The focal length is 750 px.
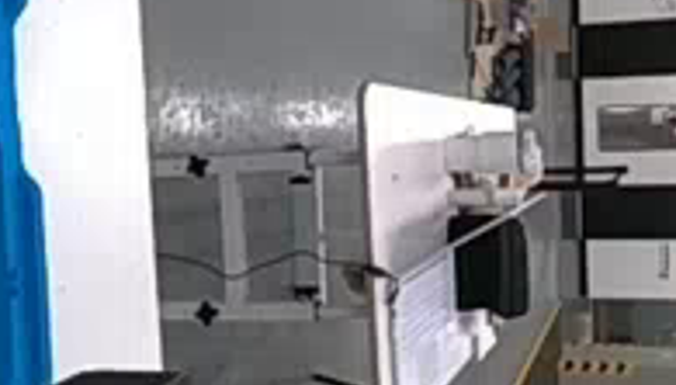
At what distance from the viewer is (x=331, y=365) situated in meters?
2.749

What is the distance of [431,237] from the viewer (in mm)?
1474

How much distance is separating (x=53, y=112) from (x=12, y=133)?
0.409ft

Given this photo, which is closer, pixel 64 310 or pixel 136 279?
pixel 64 310

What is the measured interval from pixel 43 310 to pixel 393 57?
10.290 feet

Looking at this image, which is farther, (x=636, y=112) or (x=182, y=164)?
(x=636, y=112)

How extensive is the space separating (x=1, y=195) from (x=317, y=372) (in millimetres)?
2335

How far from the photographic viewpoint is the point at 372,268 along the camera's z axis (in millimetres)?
1179

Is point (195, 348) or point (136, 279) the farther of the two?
point (195, 348)

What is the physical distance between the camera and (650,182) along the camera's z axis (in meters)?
8.340

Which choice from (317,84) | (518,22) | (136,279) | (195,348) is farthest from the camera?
(518,22)

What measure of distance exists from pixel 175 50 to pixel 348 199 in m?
1.061

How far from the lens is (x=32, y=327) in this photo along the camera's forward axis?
0.400 m

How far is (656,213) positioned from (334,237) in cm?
677.3

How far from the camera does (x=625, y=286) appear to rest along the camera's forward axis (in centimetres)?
880.3

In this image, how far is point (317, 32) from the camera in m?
2.719

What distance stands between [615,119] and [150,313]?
841.4cm

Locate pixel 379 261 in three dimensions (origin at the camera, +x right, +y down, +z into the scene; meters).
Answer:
(0.070, 0.110, 1.207)

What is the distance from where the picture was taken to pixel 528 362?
6895 mm

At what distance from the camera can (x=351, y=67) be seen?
2992 millimetres

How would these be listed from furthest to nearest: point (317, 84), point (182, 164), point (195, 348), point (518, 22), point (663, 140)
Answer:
point (663, 140), point (518, 22), point (317, 84), point (195, 348), point (182, 164)

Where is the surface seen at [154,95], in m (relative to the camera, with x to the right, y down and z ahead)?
(-0.436, -0.238, 1.913)

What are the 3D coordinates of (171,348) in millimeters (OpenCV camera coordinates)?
(-393, 379, 1930)
